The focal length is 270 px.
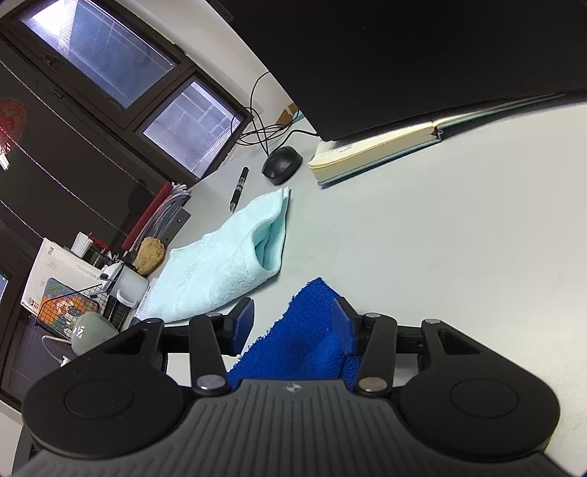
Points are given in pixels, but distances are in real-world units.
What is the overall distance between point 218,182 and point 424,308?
65.8cm

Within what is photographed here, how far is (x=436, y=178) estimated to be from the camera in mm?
196

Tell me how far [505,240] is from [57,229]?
143.5 cm

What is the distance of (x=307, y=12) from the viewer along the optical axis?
6.65 inches

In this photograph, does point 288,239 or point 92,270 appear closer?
point 288,239

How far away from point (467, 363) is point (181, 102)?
176.4 centimetres

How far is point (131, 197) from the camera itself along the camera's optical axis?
1.20m

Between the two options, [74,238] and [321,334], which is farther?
[74,238]

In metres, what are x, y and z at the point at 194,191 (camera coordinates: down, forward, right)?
(-0.163, 0.906, -0.331)

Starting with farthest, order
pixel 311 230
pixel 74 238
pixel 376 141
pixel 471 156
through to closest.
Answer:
pixel 74 238 → pixel 311 230 → pixel 376 141 → pixel 471 156

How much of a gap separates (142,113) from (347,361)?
1.54 m

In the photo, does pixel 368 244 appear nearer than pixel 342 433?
No

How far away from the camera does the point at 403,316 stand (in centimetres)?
15.4

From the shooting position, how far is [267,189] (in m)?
0.43

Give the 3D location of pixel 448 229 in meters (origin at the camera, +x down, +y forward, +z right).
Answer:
(-0.006, 0.164, 0.107)

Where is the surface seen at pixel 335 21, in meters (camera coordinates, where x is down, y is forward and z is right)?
(-0.175, 0.169, 0.037)

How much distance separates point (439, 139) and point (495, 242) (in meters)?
0.12

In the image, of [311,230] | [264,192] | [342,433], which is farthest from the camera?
[264,192]

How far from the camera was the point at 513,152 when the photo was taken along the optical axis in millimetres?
147

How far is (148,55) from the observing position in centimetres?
124.4

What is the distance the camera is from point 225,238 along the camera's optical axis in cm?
36.7

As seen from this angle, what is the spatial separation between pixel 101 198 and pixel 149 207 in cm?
50.6

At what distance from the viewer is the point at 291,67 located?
0.737 feet
